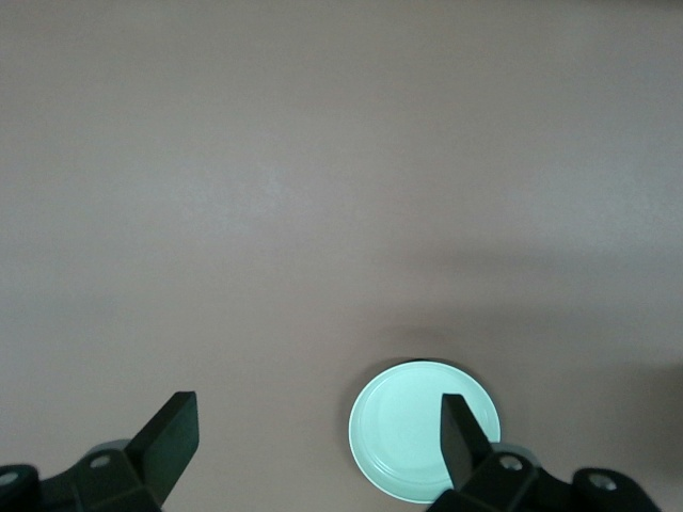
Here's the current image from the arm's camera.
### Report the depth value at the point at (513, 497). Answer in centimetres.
Close to 8.4 cm.

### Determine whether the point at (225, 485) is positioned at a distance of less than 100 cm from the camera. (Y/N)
Y

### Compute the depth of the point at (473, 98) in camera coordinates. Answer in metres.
It's about 0.513 m away.

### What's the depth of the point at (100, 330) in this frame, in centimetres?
Around 55.5 cm.

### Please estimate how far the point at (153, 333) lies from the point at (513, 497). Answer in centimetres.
Around 55.5 cm, point to point.

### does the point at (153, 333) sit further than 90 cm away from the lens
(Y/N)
N

